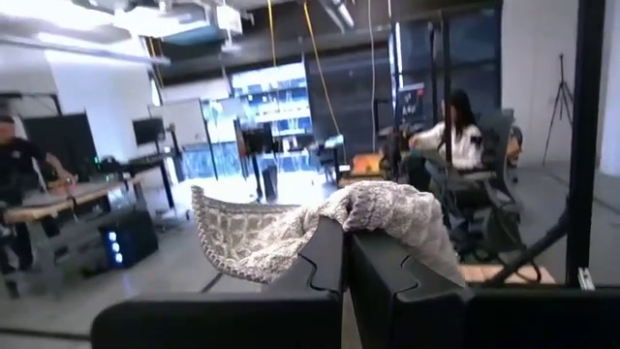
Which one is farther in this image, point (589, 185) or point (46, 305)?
point (46, 305)

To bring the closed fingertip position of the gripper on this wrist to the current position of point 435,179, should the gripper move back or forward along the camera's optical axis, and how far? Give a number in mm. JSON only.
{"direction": "forward", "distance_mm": 630}

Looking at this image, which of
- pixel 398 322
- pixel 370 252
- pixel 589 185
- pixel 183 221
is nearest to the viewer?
pixel 398 322

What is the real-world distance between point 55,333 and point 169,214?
2122 millimetres

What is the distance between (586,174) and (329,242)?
2.883 ft

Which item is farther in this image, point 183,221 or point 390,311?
point 183,221

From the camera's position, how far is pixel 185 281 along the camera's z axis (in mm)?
2833

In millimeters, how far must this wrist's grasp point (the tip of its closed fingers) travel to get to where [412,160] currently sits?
789

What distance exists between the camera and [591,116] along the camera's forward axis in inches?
26.10

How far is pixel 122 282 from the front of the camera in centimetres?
293.0

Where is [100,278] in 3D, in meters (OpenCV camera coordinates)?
(-2.094, 0.999, 3.060)

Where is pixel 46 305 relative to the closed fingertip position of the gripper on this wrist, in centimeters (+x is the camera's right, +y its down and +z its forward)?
(-230.5, 108.6, 256.1)

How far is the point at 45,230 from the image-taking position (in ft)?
9.479

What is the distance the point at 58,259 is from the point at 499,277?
3828 millimetres

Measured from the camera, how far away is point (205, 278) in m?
2.854

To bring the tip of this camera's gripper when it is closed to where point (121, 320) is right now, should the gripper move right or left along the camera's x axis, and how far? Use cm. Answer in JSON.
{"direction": "left", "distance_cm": 3.2}

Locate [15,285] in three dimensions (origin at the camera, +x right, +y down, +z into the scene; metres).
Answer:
(-2.813, 1.021, 2.938)

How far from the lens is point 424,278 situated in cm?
6.3

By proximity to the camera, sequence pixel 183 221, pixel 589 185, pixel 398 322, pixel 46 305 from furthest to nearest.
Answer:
pixel 183 221
pixel 46 305
pixel 589 185
pixel 398 322

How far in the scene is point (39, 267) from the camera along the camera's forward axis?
9.826 ft

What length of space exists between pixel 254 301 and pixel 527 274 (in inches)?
45.11

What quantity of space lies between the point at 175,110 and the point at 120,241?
2065 millimetres

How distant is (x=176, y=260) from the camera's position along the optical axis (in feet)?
10.792

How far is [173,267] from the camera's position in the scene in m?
3.128

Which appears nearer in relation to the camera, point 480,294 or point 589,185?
point 480,294

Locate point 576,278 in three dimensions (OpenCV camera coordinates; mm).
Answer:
(663, 254, 778)

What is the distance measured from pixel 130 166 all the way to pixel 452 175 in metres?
3.909
